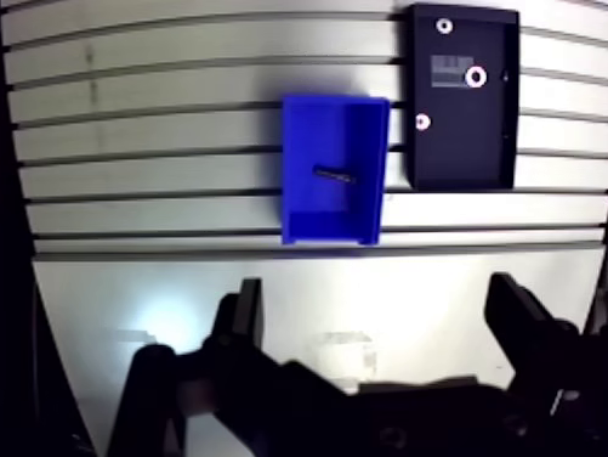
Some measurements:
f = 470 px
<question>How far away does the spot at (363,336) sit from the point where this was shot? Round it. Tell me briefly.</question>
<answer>60 cm from the camera.</answer>
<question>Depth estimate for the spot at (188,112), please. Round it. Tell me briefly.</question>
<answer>About 50 cm from the camera.</answer>
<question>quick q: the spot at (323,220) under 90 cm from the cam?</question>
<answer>Yes</answer>
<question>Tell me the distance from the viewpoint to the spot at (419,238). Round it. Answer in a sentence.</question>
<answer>It's roughly 56 cm from the lens.</answer>
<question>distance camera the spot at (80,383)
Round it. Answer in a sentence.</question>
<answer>The spot at (80,383) sits about 62 cm away.</answer>
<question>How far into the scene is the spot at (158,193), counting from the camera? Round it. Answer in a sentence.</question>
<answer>I'd say 54 cm.</answer>
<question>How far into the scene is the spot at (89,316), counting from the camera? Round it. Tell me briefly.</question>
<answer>Maybe 58 cm.</answer>
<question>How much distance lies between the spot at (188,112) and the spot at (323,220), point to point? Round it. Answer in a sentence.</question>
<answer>My estimate is 20 cm.</answer>
